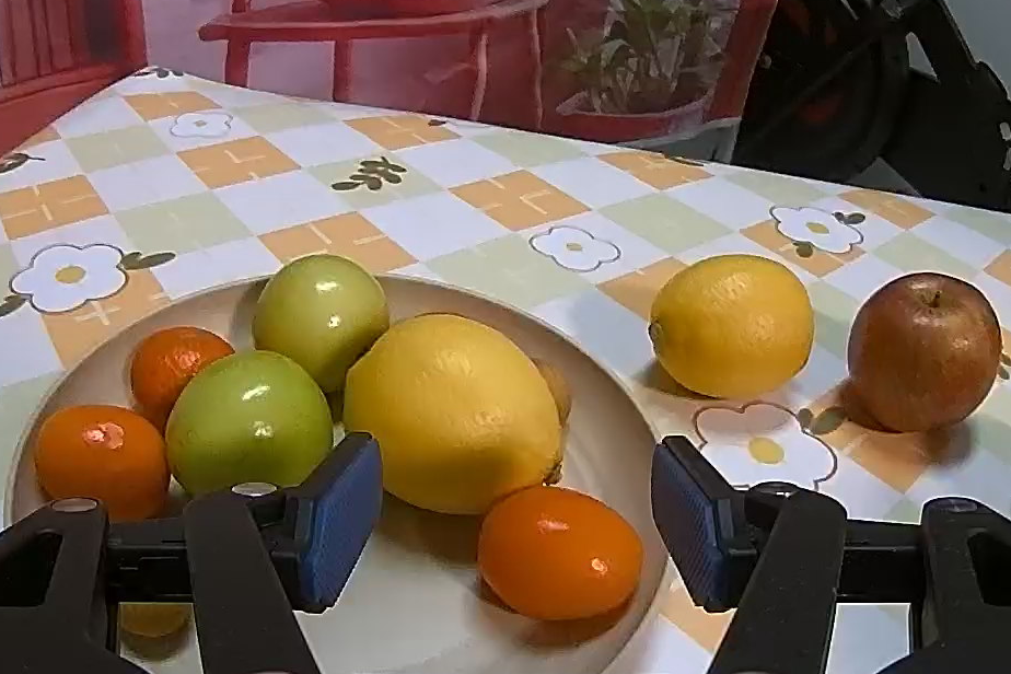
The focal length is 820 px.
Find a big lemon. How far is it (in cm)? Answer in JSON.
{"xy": [458, 410], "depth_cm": 21.0}
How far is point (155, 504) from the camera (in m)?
0.208
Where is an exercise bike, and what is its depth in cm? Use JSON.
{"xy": [835, 100], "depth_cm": 133.8}
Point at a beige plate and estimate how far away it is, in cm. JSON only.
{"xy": [416, 608], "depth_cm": 20.8}
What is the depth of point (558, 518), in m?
0.198
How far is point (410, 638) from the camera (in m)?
0.199
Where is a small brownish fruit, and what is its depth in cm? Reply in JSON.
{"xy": [926, 341], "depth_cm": 27.0}
